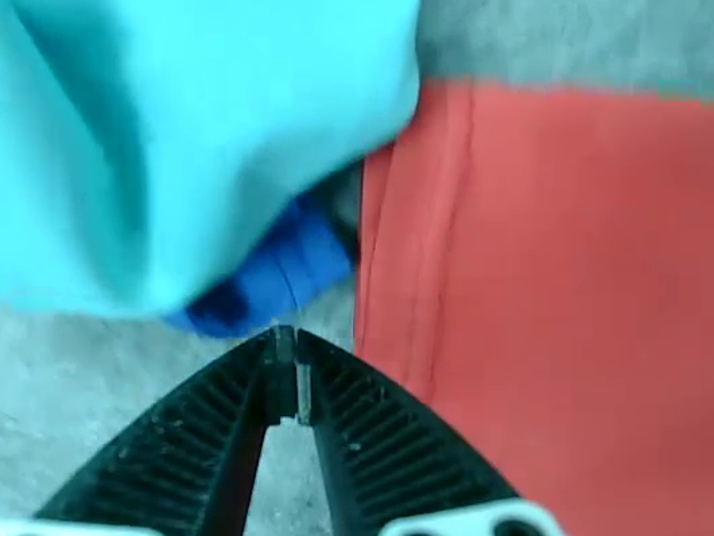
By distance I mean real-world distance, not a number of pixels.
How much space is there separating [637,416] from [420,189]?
0.08 meters

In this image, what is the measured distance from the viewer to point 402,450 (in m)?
0.09

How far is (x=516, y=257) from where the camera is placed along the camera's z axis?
6.23 inches

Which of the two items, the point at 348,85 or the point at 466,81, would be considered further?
the point at 466,81

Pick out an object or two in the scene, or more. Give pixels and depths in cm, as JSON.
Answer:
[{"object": "teal shirt", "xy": [107, 105], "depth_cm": 9.9}, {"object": "blue shirt", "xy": [268, 284], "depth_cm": 14.4}]

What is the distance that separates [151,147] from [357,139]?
0.121 feet

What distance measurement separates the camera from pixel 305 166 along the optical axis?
113mm

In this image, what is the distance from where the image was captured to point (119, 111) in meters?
0.10

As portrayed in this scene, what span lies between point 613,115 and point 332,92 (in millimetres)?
87

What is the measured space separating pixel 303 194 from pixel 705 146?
10.0cm

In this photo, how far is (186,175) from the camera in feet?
0.34

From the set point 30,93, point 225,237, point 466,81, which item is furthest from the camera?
point 466,81

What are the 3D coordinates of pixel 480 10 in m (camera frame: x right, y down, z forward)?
(0.031, -0.065, 0.154)

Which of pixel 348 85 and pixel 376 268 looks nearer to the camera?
pixel 348 85

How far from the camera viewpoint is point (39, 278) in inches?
4.05

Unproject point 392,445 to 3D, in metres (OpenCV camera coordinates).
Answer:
(0.005, 0.027, 0.094)

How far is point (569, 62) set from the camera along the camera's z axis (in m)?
0.16

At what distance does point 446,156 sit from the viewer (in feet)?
0.51
